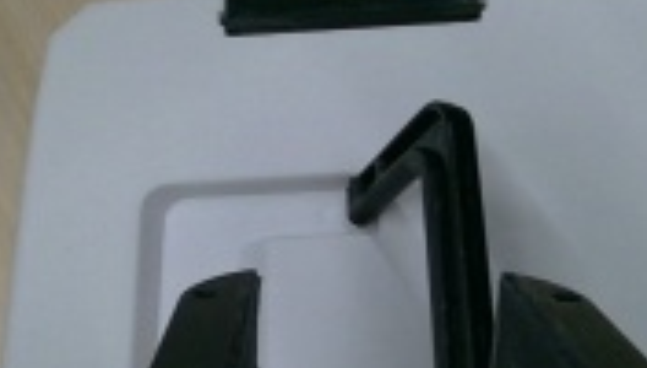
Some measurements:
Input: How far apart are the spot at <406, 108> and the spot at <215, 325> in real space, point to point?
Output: I'd say 0.130 m.
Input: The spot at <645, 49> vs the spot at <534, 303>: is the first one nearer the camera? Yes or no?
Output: no
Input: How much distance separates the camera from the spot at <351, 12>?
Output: Close to 0.222 m.
